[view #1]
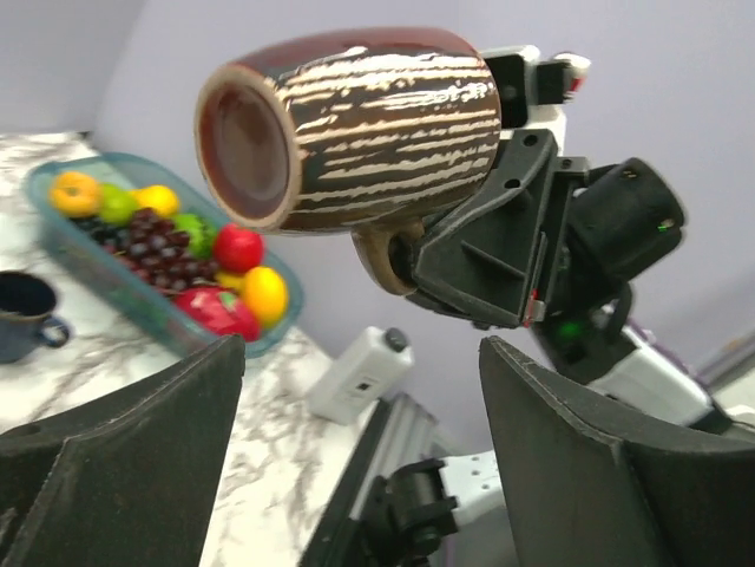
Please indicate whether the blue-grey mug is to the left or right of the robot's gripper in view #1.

Left.

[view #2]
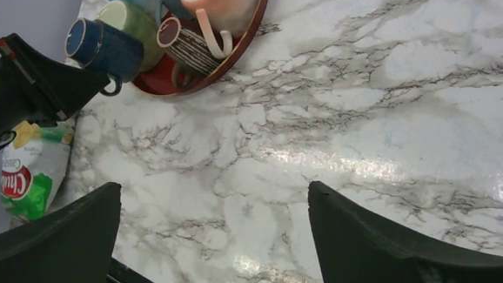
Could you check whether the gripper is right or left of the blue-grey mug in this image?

Right.

